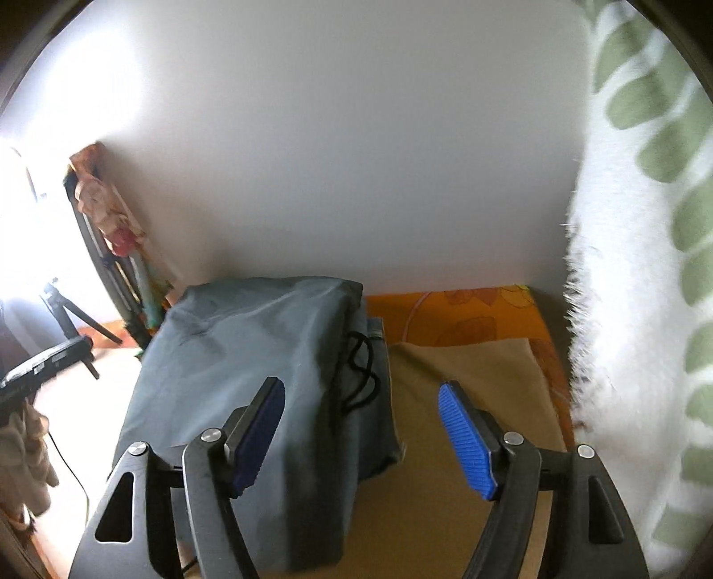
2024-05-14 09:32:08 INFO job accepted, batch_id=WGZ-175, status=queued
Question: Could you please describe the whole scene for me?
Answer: A grey piece of fabric with a black cord lies bunched up beside a flat tan cloth, with an orange patterned cloth showing behind them against a pale wall. A white curtain or cloth with green leaf-like shapes hangs on the right, and some assorted items stand near a bright light on the left. Two dark gripper fingers with blue pads reach in from the bottom.

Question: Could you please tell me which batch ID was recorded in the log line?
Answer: The recorded batch ID is WGZ-175.

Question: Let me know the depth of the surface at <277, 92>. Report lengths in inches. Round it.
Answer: Roughly 7 inches.

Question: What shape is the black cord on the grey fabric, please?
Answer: Looped and curving.

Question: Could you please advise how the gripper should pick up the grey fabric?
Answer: Gently pinch a raised fold.

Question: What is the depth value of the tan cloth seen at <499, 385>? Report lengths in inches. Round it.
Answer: About 9 inches.

